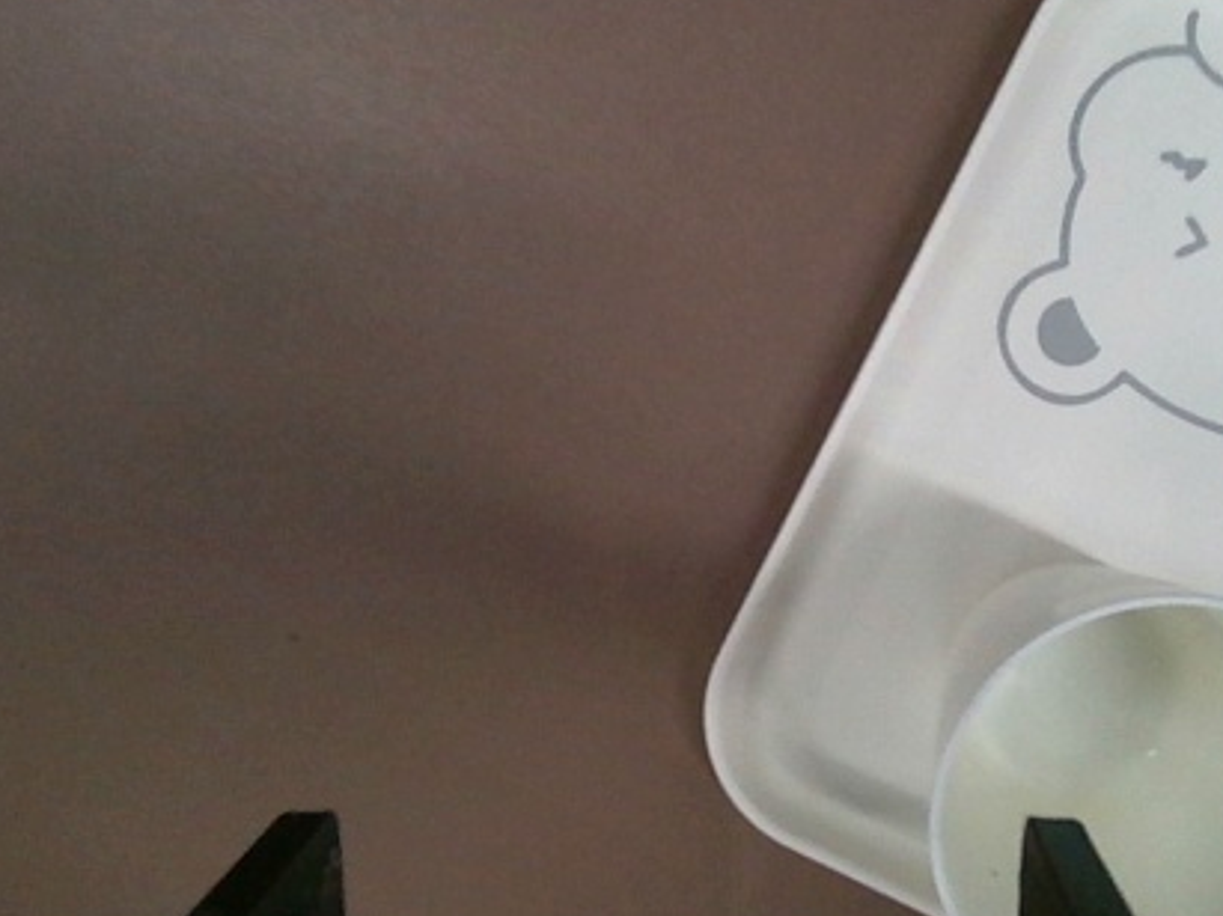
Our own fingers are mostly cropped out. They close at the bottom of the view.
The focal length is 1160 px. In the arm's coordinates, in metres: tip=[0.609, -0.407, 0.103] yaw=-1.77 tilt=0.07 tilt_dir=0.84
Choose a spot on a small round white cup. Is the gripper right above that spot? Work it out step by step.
Small round white cup: pixel (1221, 727)
Where the gripper would land: (735, 696)
Error right in the picture: about 0.105 m
Error up in the picture: about -0.005 m
Picture right, in the arm's axes = (cos(yaw), sin(yaw)) = (cos(-1.77), sin(-1.77)) = (-0.198, -0.980)
Picture up, in the arm's axes = (-sin(yaw), cos(yaw)) = (0.980, -0.198)
Move = error right * picture right + error up * picture up = 0.105 * (-0.198, -0.980) + (-0.005) * (0.980, -0.198) = (-0.026, -0.102) m
Goal = tip + move = (0.609, -0.407) + (-0.026, -0.102) = (0.583, -0.509) m
Length of the move = sqrt((-0.026)^2 + (-0.102)^2) = 0.105 m
Lined up (within 0.02 m)? 0.105 >= 0.02, so no
